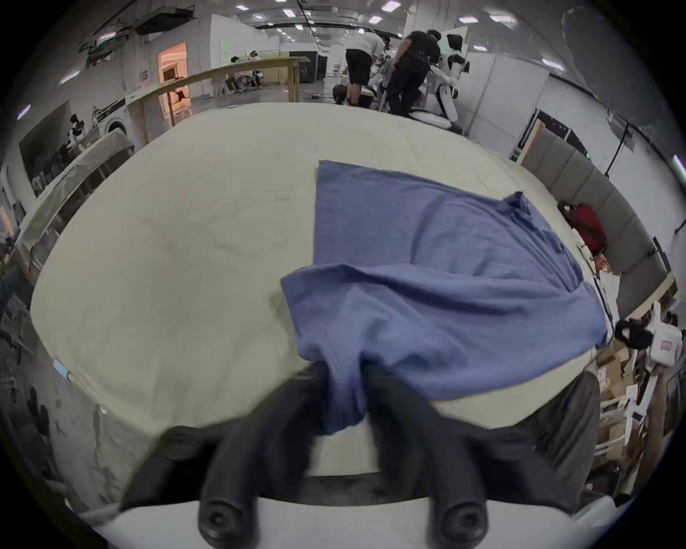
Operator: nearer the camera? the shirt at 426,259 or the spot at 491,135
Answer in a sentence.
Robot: In the comparison between the shirt at 426,259 and the spot at 491,135, the closer to the camera is the shirt at 426,259.
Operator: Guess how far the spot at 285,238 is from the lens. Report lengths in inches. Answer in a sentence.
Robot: The spot at 285,238 appears at a camera distance of 8.2 in.
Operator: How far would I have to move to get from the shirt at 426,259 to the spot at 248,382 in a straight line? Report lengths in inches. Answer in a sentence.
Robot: The distance from the shirt at 426,259 to the spot at 248,382 is 7.7 in.
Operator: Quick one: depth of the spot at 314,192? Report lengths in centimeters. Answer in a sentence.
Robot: From the lens, the spot at 314,192 is about 26.4 cm away.
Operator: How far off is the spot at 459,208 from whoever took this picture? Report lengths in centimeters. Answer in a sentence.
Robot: From where the picture was taken, the spot at 459,208 is about 26.8 cm away.
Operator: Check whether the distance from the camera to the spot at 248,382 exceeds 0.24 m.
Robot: No.
